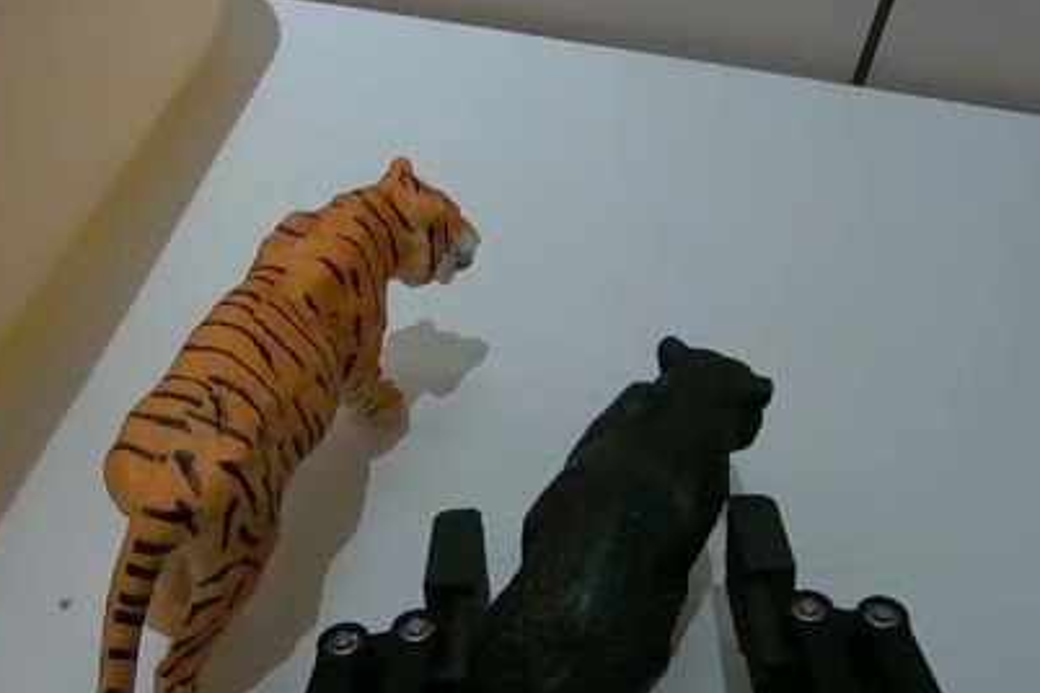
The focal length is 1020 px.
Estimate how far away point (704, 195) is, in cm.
29.4
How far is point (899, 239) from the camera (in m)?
0.297
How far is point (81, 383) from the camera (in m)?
0.214
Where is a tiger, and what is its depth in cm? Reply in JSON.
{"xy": [208, 448], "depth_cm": 14.2}
